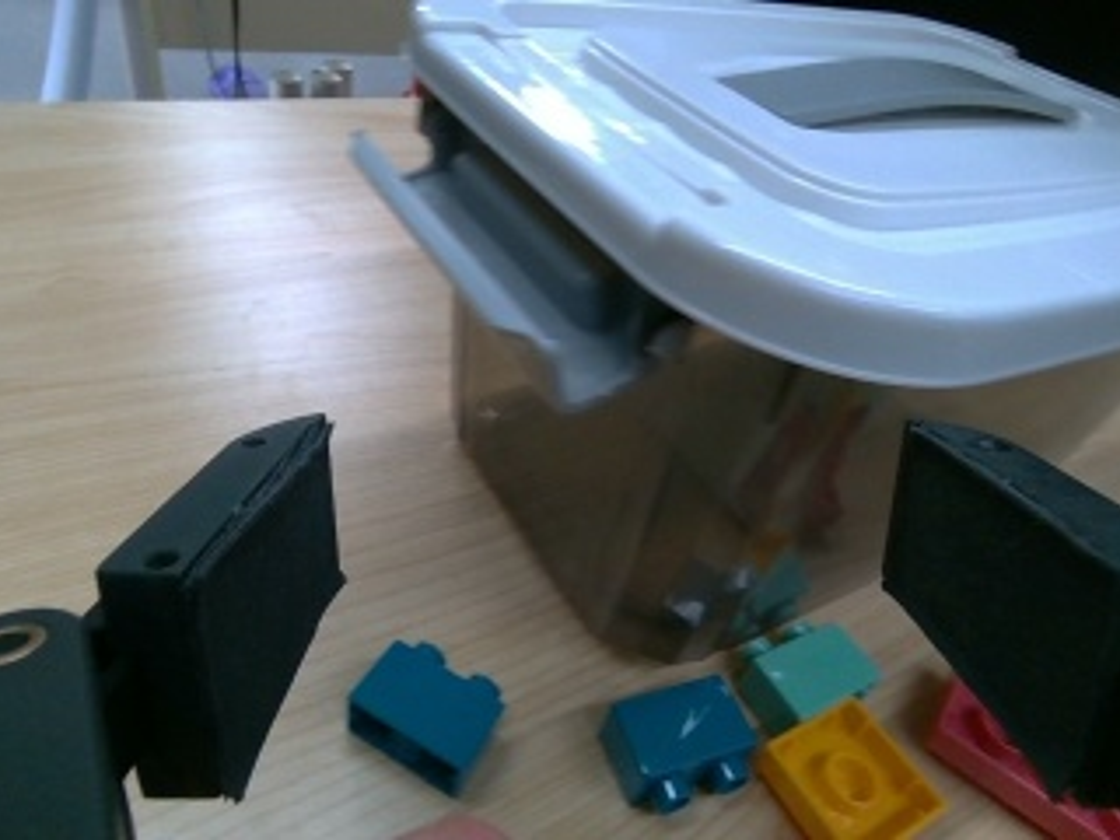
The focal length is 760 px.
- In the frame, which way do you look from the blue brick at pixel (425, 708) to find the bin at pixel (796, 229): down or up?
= up
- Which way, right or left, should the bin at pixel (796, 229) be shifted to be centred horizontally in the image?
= left
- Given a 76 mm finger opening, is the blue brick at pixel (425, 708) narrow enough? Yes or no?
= Yes
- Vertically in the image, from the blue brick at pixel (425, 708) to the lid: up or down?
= up
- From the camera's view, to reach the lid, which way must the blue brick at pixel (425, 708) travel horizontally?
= right
